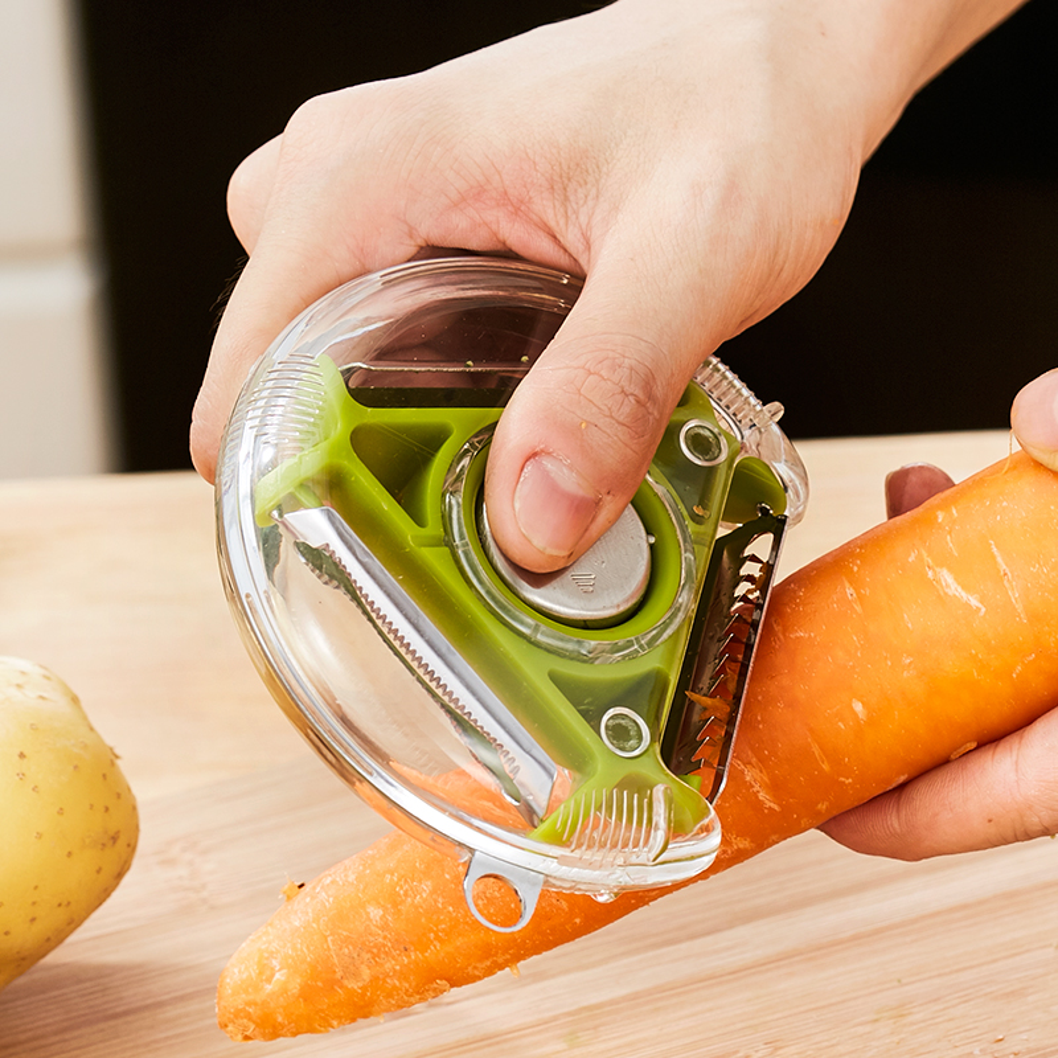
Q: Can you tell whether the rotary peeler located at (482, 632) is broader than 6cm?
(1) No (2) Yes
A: (2)
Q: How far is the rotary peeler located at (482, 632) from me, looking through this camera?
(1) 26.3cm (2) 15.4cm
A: (1)
